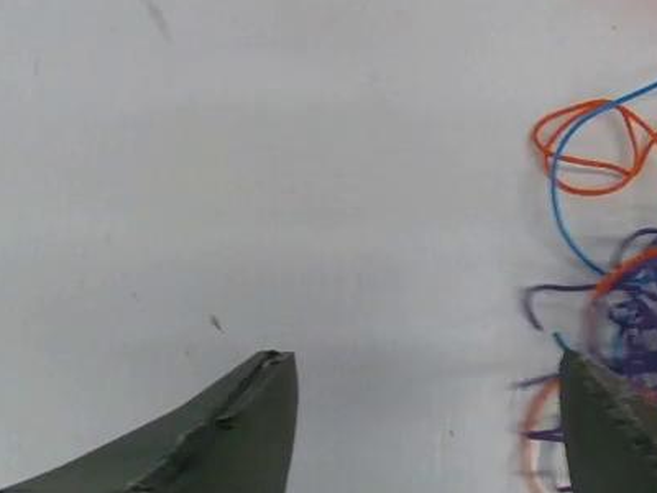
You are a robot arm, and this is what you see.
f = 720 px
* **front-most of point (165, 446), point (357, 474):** point (165, 446)
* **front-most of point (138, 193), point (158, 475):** point (158, 475)
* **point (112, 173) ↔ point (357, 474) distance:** 13.6 centimetres
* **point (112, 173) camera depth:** 26.9 centimetres
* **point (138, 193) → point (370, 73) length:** 9.3 centimetres
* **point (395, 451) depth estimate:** 23.6 centimetres
